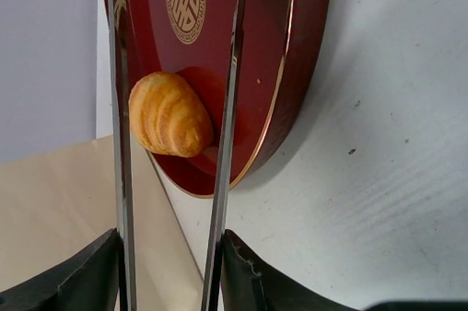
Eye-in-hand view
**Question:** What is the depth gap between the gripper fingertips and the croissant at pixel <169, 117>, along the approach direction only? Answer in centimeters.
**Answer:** I'd say 13.9cm.

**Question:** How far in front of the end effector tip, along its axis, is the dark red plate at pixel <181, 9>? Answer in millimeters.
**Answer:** Still 203mm.

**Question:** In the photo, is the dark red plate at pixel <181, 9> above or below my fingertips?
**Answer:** The dark red plate at pixel <181, 9> appears above the fingertips in the photo.

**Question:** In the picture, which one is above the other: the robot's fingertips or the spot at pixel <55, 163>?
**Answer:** In the picture, the spot at pixel <55, 163> is above the robot's fingertips.

